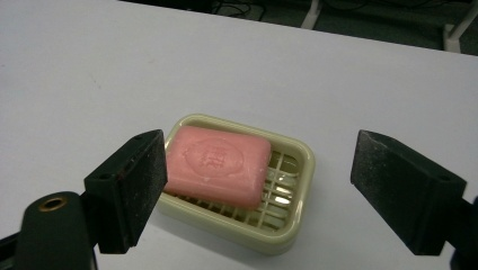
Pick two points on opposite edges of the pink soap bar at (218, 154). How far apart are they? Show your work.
Actual size ≈ 5.3 cm
Opposite edges: (209, 199), (223, 130)
Size in pixels = √((223 - 209)² + (199 - 130)²) = 70 px
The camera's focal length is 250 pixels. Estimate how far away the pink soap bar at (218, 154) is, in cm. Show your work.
Depth = focal length × actual size / size in pixels = 250 × 5.3 / 70 = 18.9 cm
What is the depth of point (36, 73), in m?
0.312
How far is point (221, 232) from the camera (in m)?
0.175
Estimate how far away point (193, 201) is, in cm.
18.5
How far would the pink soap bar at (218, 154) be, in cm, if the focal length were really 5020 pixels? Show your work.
Depth = focal length × actual size / size in pixels = 5020 × 5.3 / 70 = 380.1 cm
